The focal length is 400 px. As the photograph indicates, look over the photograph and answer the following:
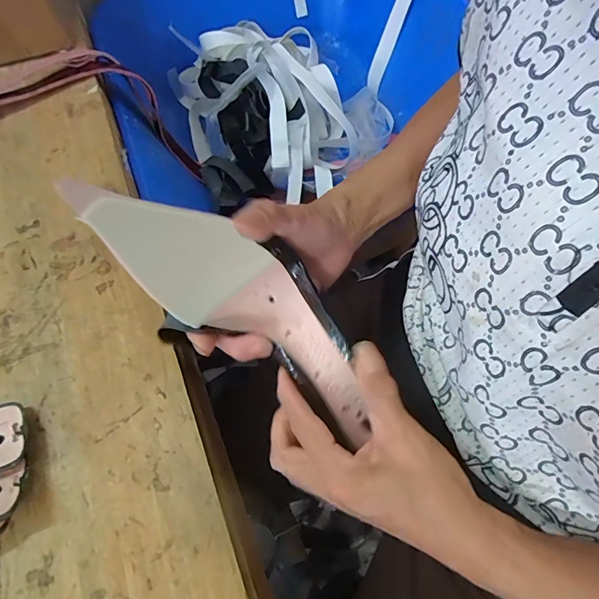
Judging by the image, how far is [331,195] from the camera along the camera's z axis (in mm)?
307

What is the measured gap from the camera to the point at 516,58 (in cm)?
17.2

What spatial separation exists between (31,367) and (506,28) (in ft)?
1.257

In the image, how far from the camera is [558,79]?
160 mm

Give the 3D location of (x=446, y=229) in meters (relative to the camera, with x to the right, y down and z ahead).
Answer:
(0.078, -0.037, 0.214)

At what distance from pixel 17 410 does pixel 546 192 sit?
1.178ft

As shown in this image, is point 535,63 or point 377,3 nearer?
point 535,63

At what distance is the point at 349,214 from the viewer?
0.309 meters

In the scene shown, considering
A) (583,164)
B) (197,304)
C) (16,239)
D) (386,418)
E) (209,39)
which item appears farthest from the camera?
(209,39)

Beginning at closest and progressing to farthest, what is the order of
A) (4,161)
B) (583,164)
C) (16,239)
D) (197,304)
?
(583,164)
(197,304)
(16,239)
(4,161)

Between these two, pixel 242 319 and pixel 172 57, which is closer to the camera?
pixel 242 319

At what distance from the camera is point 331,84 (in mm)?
620

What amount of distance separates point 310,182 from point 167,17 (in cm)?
40.0

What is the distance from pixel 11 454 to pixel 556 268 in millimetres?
345

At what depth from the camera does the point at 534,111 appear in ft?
0.544

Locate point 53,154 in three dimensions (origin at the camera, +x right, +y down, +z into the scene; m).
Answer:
(-0.264, -0.155, 0.430)

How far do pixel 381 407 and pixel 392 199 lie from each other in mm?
171

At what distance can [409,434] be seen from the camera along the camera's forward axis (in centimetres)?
22.5

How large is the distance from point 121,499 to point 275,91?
0.579 m

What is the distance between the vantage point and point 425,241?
23.7 centimetres

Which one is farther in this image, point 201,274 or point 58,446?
point 58,446

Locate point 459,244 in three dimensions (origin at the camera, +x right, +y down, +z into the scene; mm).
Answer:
(82, -28, 205)

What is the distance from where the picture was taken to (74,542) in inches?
10.52
